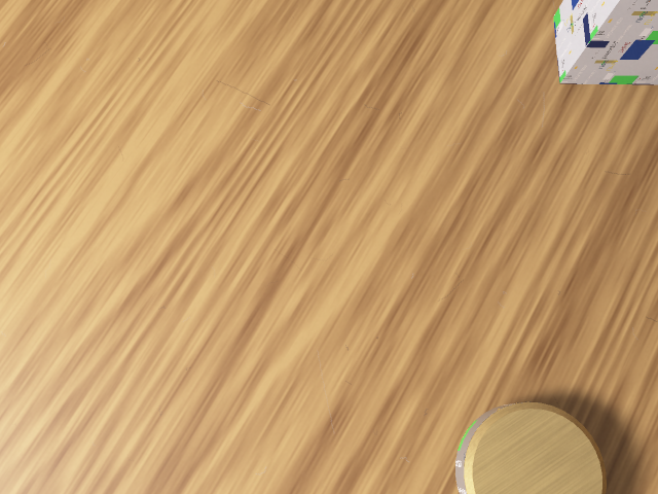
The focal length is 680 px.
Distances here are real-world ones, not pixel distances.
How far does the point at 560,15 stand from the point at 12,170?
411 mm

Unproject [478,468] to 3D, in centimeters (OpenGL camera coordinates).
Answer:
(8.8, -13.0, -40.2)

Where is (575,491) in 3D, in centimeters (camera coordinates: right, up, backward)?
(14.4, -14.3, -39.9)

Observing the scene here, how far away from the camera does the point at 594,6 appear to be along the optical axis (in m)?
0.442

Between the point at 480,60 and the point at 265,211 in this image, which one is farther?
the point at 480,60

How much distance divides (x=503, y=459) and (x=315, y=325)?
0.472 feet

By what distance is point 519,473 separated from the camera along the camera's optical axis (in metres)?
0.401

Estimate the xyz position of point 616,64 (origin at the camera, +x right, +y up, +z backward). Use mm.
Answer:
(201, 128, -477)

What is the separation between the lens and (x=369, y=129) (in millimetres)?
493

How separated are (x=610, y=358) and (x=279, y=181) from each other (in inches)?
10.02

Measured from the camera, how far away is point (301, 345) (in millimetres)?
453

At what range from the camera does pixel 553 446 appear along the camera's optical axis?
15.97 inches

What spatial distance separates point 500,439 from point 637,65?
27.8 cm

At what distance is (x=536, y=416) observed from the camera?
0.410 meters

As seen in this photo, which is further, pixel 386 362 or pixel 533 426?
pixel 386 362

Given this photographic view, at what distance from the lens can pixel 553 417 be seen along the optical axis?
0.410 meters

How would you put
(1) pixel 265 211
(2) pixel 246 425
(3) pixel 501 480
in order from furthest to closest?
(1) pixel 265 211
(2) pixel 246 425
(3) pixel 501 480

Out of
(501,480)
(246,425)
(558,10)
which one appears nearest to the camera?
(501,480)

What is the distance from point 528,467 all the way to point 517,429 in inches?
0.88

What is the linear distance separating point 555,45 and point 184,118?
0.925ft

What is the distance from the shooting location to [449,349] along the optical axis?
0.454 m

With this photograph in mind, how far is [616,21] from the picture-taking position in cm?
42.6
